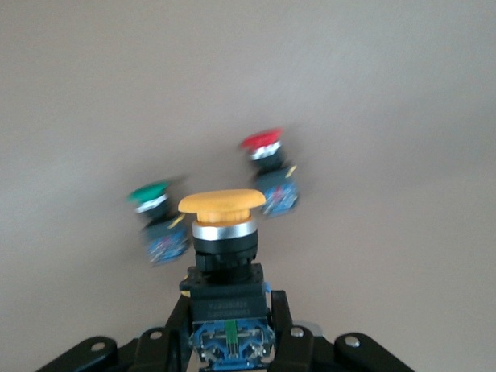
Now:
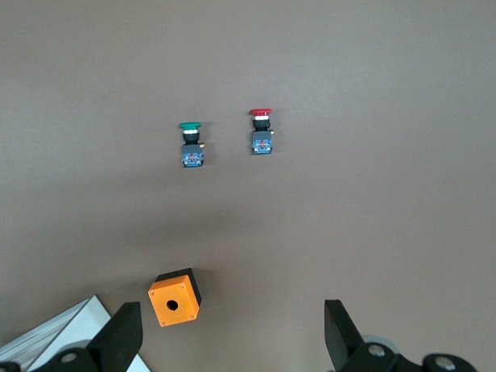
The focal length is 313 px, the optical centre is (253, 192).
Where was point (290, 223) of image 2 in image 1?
[355, 302]
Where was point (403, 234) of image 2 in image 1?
out of view
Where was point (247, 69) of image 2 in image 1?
[221, 70]
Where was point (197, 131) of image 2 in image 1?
[165, 197]
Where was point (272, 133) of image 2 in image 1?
[293, 169]
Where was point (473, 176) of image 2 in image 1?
out of view
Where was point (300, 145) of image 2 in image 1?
[345, 175]
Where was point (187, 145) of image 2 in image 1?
[152, 226]
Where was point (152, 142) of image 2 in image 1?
[101, 228]
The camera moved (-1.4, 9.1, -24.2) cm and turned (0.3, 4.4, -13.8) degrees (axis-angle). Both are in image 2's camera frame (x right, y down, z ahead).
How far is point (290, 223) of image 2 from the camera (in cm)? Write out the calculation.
Same point in image 1: (355, 302)
Lens distortion: small
Corrected for the turn = (355, 302) rotated by (-0.3, -4.4, 13.8) degrees = (301, 320)
Disparity in y = 320 - 223 = 97 px
Pixels from centre = 320 - 192 = 128 px
Depth = (focal length * move down - pixels from centre * move ahead) / disparity = (313 * 9.1 - 128 * (-24.2)) / 97 = (2848.3 - (-3097.6)) / 97 = 5945.9 / 97 = 61.3 cm
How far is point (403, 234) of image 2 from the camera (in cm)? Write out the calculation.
Same point in image 1: out of view, so can't triangulate
Depth by eye ~ 61.2 cm
